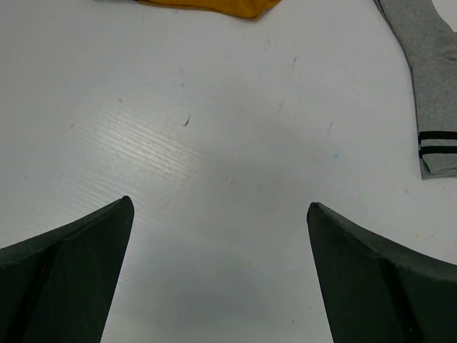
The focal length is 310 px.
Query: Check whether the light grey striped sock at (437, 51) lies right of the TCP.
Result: Yes
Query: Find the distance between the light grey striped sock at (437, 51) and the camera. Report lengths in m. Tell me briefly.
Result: The camera is 0.388 m from the light grey striped sock at (437, 51).
